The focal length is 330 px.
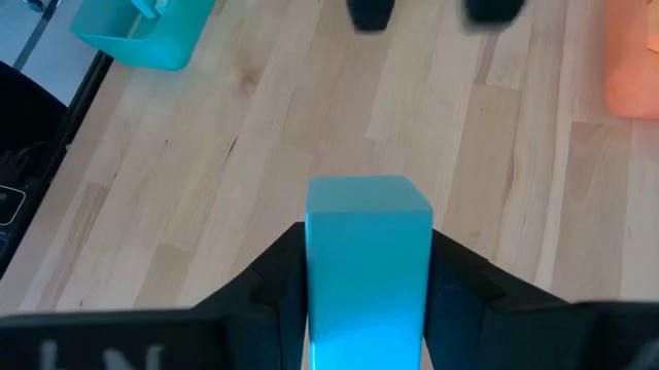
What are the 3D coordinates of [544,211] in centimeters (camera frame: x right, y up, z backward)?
(19.4, -2.4, -29.7)

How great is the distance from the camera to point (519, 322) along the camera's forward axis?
0.052 metres

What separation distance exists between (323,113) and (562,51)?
254mm

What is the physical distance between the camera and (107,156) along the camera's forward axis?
41.2 centimetres

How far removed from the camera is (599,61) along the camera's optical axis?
1.066 feet

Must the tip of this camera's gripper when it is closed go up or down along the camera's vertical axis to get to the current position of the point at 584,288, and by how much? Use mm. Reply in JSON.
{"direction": "down", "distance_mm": 68}

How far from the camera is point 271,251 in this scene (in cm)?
8.2

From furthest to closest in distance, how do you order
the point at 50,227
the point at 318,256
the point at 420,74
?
the point at 50,227, the point at 420,74, the point at 318,256

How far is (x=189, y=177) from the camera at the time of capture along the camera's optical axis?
379 mm

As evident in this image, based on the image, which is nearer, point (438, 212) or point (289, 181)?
point (438, 212)

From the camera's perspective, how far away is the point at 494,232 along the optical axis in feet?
0.983

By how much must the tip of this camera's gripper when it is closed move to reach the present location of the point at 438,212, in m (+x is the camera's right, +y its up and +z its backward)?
(0.092, -0.008, -0.205)

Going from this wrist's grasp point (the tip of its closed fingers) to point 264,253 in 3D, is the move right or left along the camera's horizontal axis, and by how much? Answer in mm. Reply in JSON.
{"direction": "left", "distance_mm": 26}

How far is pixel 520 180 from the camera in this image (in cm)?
30.8

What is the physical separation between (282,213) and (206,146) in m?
0.128

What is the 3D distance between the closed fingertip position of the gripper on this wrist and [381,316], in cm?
2.5

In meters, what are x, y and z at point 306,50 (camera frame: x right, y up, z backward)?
(-0.028, 0.162, -0.399)

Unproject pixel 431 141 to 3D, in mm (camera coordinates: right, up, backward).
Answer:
(103, 44, -335)

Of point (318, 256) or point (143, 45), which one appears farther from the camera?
point (143, 45)

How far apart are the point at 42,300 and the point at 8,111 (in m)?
0.232

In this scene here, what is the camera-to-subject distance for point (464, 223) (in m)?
0.307

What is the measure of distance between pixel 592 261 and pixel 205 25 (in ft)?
1.675

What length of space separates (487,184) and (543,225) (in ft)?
0.192

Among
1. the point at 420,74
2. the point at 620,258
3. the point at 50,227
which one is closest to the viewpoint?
the point at 620,258

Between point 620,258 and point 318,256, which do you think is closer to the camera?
point 318,256

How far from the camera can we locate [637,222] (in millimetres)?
279

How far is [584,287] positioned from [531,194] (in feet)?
0.283
